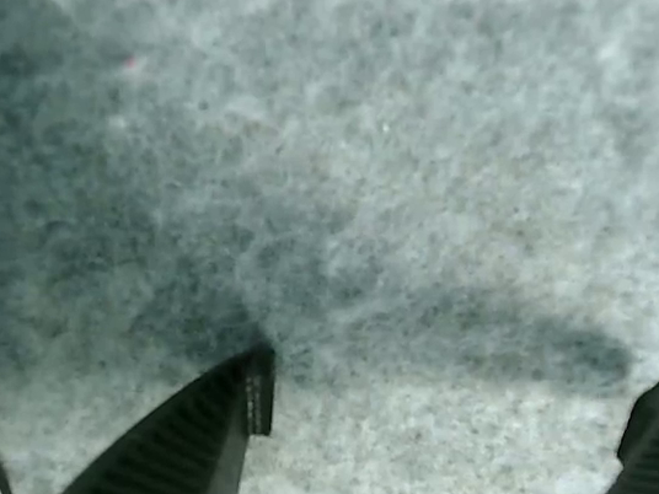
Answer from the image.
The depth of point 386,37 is 3.8 inches.
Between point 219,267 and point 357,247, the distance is 1.1 inches.
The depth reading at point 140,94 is 3.9 inches.
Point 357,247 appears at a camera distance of 4.2 inches.
